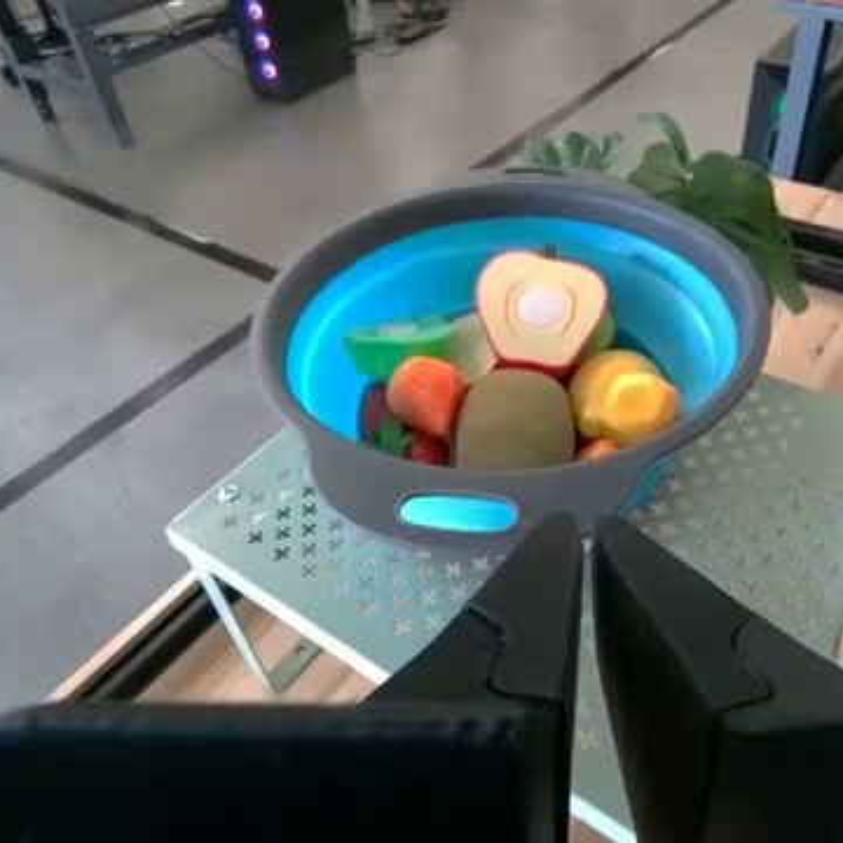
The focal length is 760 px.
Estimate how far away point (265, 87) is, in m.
3.359
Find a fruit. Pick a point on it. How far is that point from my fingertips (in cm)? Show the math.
Where the fingertips would meet: at (580, 561), depth ≈ 11.0 cm
Fruit: at (425, 389), depth ≈ 30.0 cm
Ahead = object depth − fingertip depth = 30.0 − 11.0 = 19.0 cm
Right of the fingertips ≈ -4.4 cm
Down from the fingertips ≈ -3.4 cm
Total distance = √(ahead² + right² + down²) = √(19.0² + (-4.4)² + (-3.4)²) = 19.8 cm
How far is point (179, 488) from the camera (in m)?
1.705
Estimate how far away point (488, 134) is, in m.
3.024
